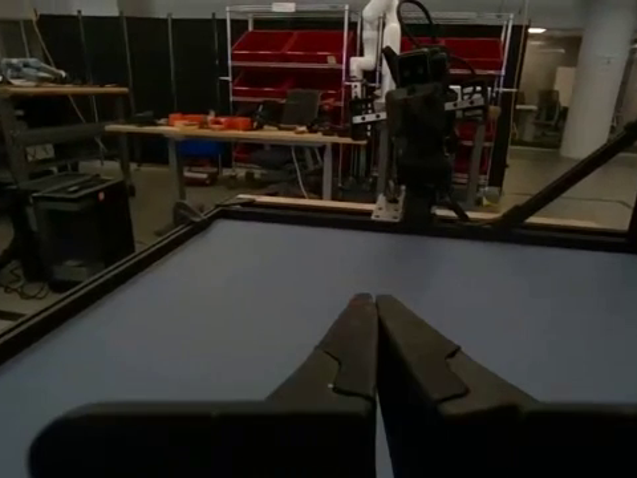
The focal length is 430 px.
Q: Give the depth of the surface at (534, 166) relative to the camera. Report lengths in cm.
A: Looks like 500.3 cm.
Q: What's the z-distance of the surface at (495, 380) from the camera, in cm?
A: I'd estimate 6.3 cm.
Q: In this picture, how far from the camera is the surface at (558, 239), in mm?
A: I'd say 701 mm.
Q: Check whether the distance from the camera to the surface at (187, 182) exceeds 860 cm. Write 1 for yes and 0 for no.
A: 0
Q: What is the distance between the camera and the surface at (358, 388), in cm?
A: The camera is 6.1 cm from the surface at (358, 388).
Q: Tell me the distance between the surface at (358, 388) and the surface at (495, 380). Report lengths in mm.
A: Just about 21 mm.
